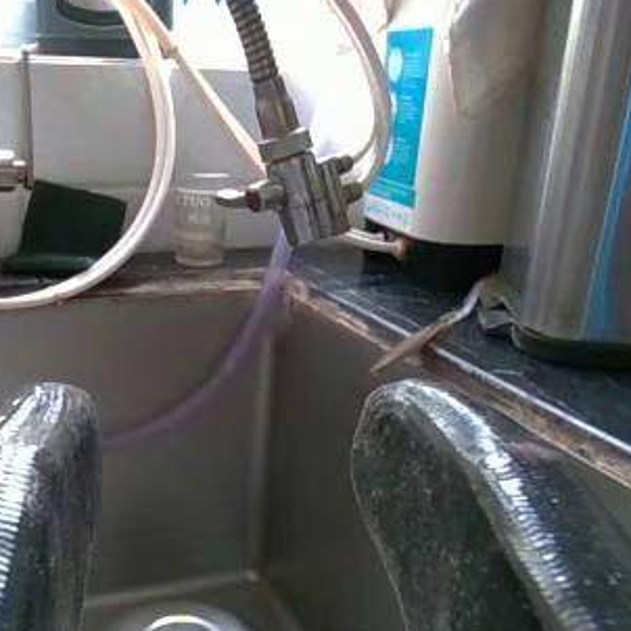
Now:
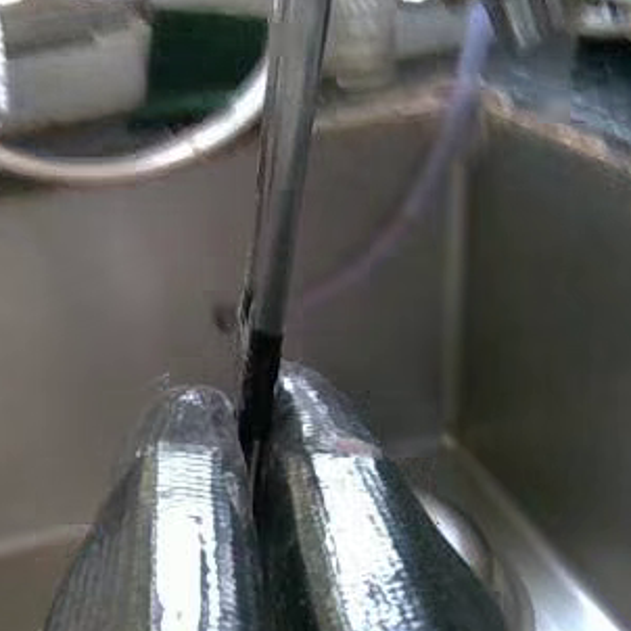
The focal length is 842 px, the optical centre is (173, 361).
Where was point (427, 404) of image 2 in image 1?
[233, 541]
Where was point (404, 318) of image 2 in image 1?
[217, 461]
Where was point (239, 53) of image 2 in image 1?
[100, 225]
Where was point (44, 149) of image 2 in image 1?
out of view
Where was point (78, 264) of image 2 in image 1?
out of view
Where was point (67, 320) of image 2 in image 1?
out of view
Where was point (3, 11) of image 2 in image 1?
out of view
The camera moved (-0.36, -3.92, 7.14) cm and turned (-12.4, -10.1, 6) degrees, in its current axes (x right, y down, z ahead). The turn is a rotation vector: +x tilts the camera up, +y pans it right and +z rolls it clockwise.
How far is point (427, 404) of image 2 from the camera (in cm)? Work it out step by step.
Same point in image 1: (233, 541)
Lens distortion: small
Corrected for the turn = (233, 541) rotated by (12.4, 10.1, -6) degrees = (392, 343)
Disparity in y = 343 - 404 = -61 px
Pixels from centre = 343 - 361 = -18 px
Depth = (focal length × move down - pixels from centre × move ahead) / disparity = (842 × (-3.92) - (-18) × 7.14) / (-61) = (-3300.64 - (-128.52)) / (-61) = -3172.12 / (-61) = 52.0 cm
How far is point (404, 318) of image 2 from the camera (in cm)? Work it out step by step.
Same point in image 1: (217, 461)
Lens distortion: small
Corrected for the turn = (217, 461) rotated by (12.4, 10.1, -6) degrees = (370, 265)
Disparity in y = 265 - 318 = -53 px
Pixels from centre = 265 - 361 = -96 px
Depth = (focal length × move down - pixels from centre × move ahead) / disparity = (842 × (-3.92) - (-96) × 7.14) / (-53) = (-3300.64 - (-685.44)) / (-53) = -2615.2 / (-53) = 49.3 cm
